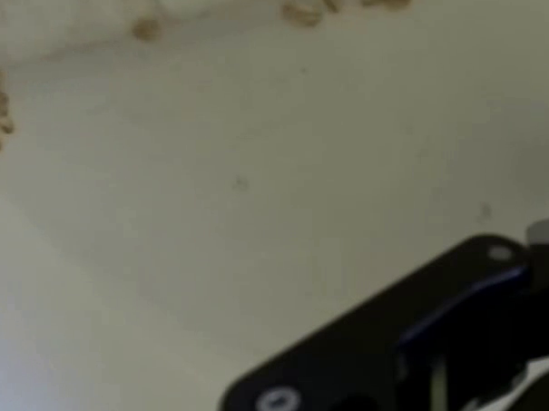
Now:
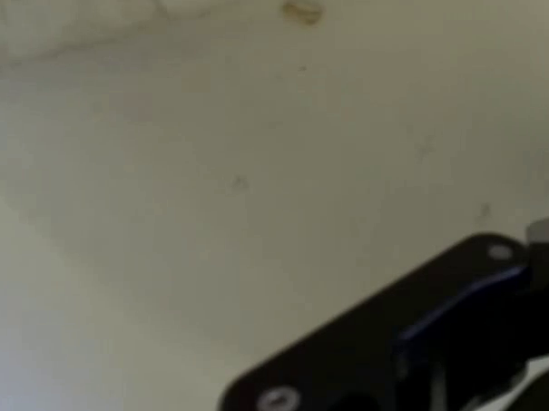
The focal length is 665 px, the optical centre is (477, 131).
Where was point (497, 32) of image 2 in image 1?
[310, 147]
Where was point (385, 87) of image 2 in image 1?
[208, 196]
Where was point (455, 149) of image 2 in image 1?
[278, 252]
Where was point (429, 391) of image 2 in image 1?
on the gripper
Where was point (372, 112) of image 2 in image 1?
[198, 219]
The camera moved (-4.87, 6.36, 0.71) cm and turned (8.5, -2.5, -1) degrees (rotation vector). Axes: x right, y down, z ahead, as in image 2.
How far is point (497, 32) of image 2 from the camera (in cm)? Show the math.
Same point in image 1: (310, 147)
Lens distortion: small
Without the rotation = (310, 147) rotated by (-8.5, 2.5, 1) degrees = (337, 243)
Disparity in y = 243 - 32 = 211 px
Pixels from centre = 243 - 131 = 112 px
Depth = (focal length * move down - pixels from centre * move ahead) / disparity = (665 * 6.36 - 112 * 0.71) / 211 = (4229.4 - 79.52) / 211 = 4149.88 / 211 = 19.7 cm
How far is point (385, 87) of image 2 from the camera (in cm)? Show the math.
Same point in image 1: (208, 196)
Lens distortion: small
Without the rotation = (208, 196) rotated by (-8.5, 2.5, 1) degrees = (233, 291)
Disparity in y = 291 - 87 = 204 px
Pixels from centre = 291 - 131 = 160 px
Depth = (focal length * move down - pixels from centre * move ahead) / disparity = (665 * 6.36 - 160 * 0.71) / 204 = (4229.4 - 113.6) / 204 = 4115.8 / 204 = 20.2 cm
